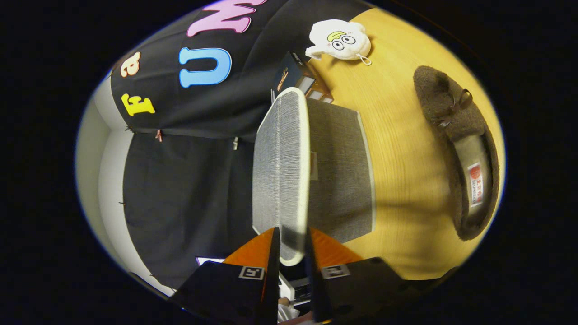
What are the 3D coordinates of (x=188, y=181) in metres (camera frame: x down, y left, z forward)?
(0.115, 0.789, 0.928)

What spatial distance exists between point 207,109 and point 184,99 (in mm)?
205

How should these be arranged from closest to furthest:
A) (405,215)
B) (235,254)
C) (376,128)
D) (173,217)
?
(235,254) → (405,215) → (376,128) → (173,217)

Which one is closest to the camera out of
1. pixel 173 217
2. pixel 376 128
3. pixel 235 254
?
pixel 235 254

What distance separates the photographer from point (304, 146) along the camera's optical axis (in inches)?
5.62

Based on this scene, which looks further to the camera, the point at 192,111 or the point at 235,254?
the point at 192,111

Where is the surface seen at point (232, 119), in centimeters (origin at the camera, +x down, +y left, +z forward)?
(-41.2, 44.0, 96.7)

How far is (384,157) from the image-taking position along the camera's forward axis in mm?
241

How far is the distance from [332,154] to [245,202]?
96.4 centimetres

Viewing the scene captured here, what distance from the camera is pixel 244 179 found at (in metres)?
1.083

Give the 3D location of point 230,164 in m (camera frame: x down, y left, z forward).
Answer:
(-0.031, 0.478, 1.083)

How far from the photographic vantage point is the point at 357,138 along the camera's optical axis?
0.844 ft

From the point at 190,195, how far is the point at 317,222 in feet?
3.556

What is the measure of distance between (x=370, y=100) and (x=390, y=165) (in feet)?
0.546

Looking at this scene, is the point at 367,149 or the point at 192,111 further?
the point at 192,111

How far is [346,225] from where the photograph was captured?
207 millimetres

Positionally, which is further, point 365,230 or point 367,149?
point 367,149

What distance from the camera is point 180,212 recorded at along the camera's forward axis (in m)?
0.832

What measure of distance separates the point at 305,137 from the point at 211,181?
1067 mm

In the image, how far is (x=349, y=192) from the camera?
0.220 m

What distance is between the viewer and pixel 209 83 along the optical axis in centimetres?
62.7

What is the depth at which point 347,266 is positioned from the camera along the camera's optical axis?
0.212 feet

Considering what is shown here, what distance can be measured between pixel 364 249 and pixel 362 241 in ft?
0.080
